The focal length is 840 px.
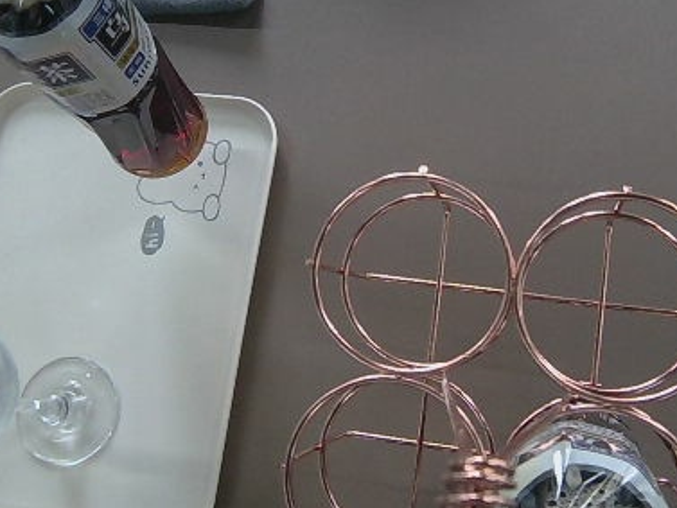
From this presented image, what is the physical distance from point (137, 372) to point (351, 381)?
0.143 metres

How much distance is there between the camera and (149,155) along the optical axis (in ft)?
1.585

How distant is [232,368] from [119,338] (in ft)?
0.277

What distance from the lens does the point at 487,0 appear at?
585 millimetres

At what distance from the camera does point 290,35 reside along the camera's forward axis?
1.992ft

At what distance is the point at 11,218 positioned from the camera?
1.996 feet

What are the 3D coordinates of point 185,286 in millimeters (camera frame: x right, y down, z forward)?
(-103, 22, 572)

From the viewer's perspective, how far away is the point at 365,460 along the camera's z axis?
0.523 m

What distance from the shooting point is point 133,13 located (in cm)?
40.8

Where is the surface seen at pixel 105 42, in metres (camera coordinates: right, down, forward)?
(-0.108, -0.098, 0.391)

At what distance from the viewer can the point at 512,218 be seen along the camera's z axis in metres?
0.544

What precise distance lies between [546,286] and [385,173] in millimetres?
133

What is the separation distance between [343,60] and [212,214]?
0.144 metres

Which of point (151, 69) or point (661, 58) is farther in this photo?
point (661, 58)

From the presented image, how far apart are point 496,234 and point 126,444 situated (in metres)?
0.275

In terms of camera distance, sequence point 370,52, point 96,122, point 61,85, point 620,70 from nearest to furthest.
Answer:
point 61,85, point 96,122, point 620,70, point 370,52

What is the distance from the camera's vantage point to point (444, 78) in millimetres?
577

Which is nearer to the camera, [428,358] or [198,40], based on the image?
[428,358]

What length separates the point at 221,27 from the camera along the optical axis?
2.029 feet

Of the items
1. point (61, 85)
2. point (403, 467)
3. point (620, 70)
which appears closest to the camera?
point (61, 85)

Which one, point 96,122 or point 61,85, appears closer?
point 61,85

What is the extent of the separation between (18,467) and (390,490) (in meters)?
0.244

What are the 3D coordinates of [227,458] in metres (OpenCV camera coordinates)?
(-0.070, 0.130, 0.539)
